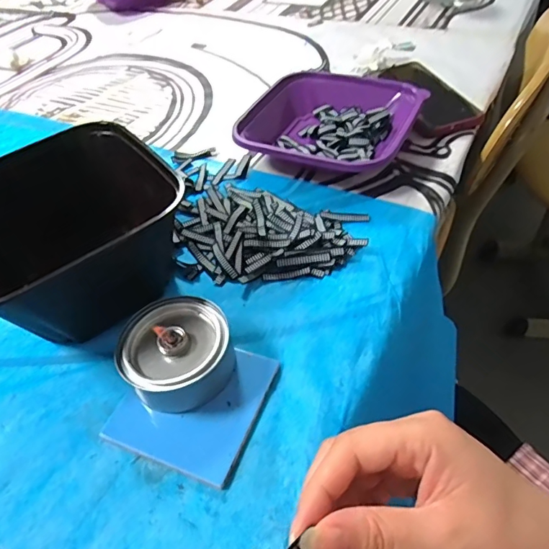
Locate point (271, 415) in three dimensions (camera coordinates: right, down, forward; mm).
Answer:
(-2, 104, 345)

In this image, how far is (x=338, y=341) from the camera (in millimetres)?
378

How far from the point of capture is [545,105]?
2.070ft

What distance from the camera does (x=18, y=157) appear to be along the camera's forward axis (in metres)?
0.438

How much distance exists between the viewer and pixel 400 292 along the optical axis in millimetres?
416

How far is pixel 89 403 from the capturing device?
367 millimetres

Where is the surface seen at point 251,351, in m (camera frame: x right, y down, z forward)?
(-0.018, 0.063, 0.379)

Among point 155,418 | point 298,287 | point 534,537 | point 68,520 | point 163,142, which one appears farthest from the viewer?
point 163,142

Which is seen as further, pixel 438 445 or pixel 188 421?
pixel 188 421

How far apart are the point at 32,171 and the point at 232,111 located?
0.335 metres

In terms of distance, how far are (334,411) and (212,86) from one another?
616 millimetres

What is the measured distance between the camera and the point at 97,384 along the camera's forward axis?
378 millimetres

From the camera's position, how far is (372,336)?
0.382 m

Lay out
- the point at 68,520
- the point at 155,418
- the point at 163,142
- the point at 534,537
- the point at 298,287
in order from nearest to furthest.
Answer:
the point at 534,537 < the point at 68,520 < the point at 155,418 < the point at 298,287 < the point at 163,142

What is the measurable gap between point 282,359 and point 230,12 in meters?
0.985

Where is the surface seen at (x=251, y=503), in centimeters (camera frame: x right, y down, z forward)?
(-1.5, 14.9, 30.2)

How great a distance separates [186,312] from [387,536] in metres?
0.226

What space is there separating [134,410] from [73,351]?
0.296 ft

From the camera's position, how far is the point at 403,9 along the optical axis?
0.936 m

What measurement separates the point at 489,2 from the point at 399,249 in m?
0.820

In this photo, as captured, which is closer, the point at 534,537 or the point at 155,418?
the point at 534,537

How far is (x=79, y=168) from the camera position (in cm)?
46.6
